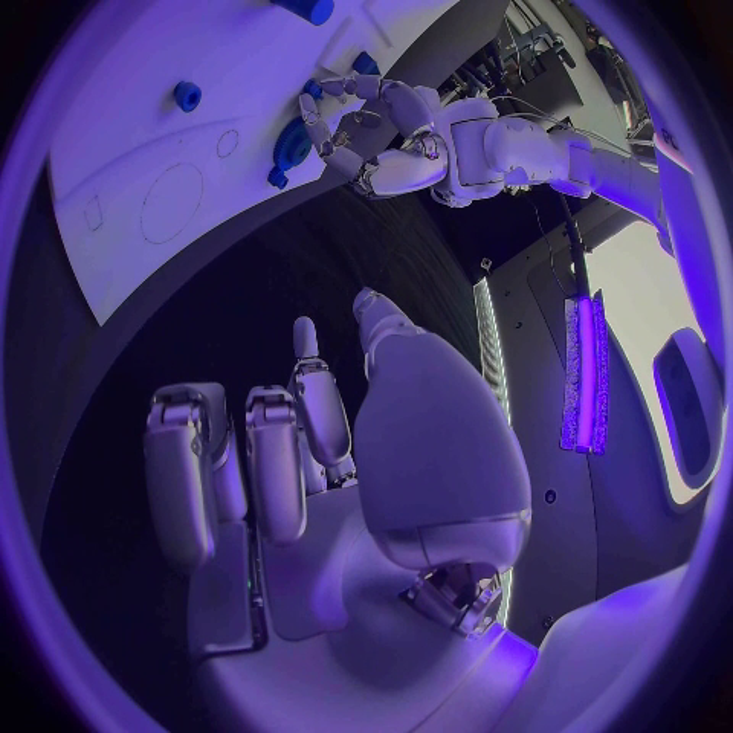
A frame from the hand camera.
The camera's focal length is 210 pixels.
From this vantage point, how far off is the surface at (283, 182)? 22.7 cm
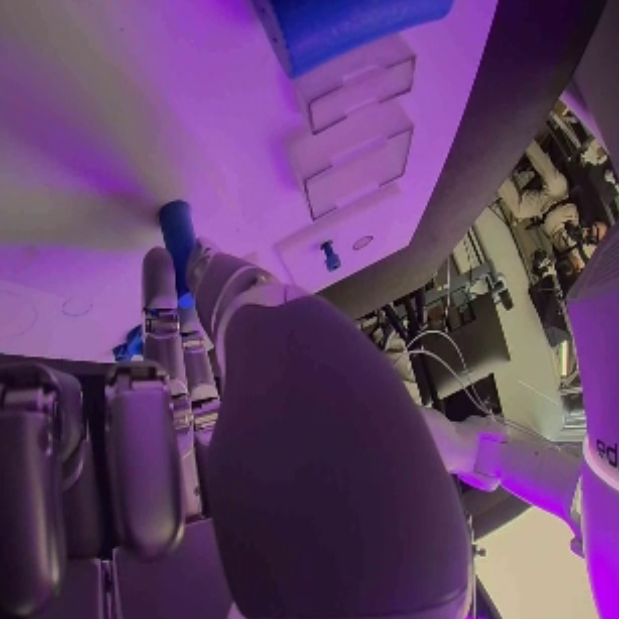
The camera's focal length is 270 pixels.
From this vantage point, how far off is the surface at (180, 234)? 12.3 cm
